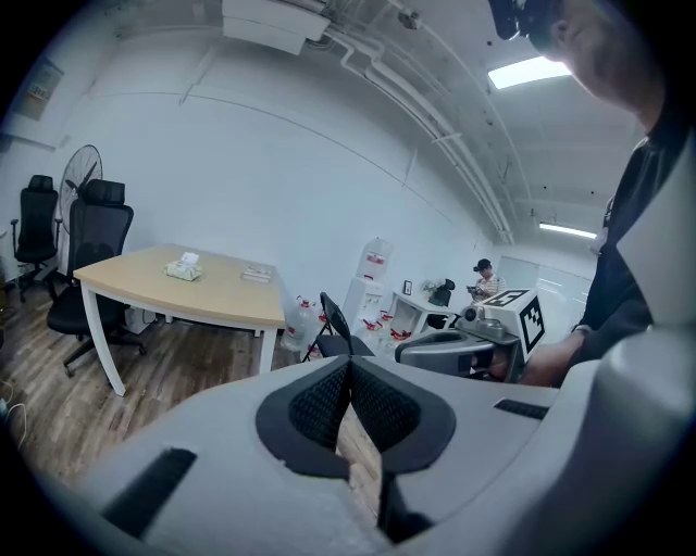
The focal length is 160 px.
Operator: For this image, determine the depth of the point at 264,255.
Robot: 4.7 feet
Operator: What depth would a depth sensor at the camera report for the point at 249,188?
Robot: 4.0 feet
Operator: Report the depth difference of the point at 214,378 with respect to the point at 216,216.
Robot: -0.9 feet
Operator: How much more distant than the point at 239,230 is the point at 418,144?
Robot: 1.8 feet
